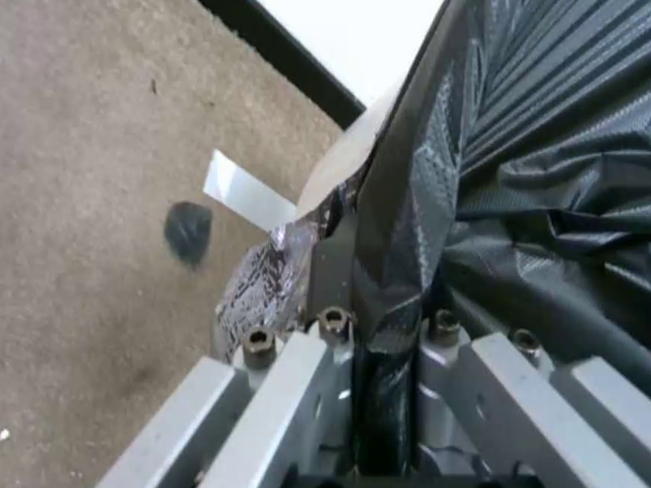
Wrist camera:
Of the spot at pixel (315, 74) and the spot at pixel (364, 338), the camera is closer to the spot at pixel (364, 338).
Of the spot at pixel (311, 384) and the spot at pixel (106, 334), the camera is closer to the spot at pixel (311, 384).
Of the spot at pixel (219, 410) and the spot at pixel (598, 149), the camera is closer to the spot at pixel (219, 410).
